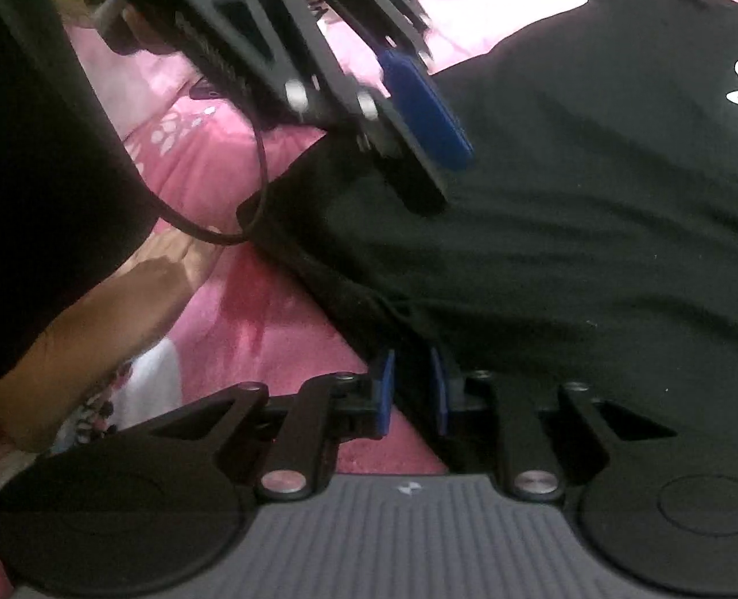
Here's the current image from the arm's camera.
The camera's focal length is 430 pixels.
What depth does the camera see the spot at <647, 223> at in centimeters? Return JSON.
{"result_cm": 16.2}
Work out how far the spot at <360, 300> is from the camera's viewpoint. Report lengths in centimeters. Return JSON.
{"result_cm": 17.1}
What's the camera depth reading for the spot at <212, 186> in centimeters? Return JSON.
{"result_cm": 25.8}
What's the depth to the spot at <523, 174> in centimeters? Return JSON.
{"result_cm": 19.5}
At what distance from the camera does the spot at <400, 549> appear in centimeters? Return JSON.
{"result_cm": 4.8}
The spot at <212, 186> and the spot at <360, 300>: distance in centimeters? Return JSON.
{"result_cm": 15.1}
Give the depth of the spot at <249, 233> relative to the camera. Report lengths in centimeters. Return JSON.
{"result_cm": 21.3}
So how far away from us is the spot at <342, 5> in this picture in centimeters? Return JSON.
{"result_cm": 15.5}
